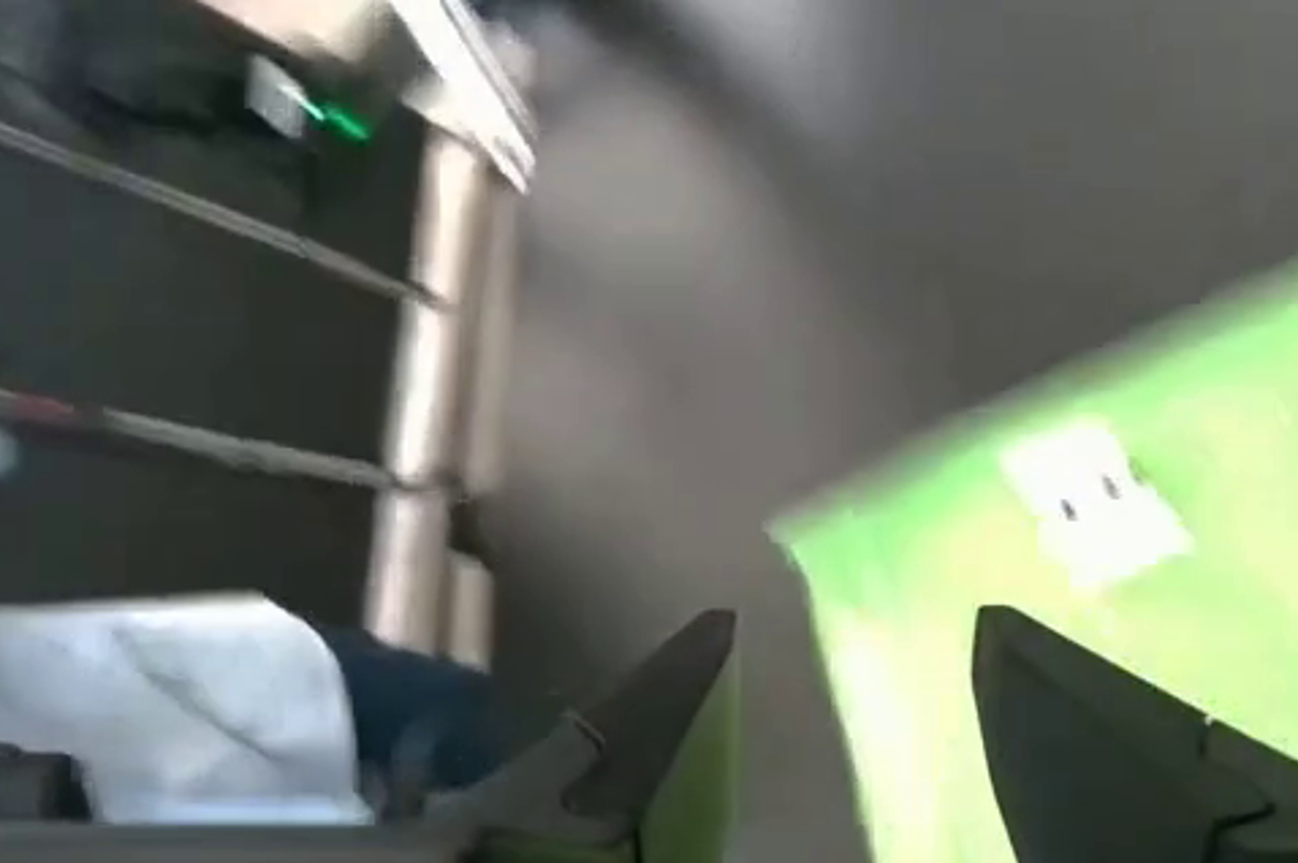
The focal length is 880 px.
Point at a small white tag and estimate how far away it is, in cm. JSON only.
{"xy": [1111, 533], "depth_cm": 17.4}
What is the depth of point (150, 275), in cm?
202.3
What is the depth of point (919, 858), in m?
0.189
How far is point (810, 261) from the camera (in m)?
0.250
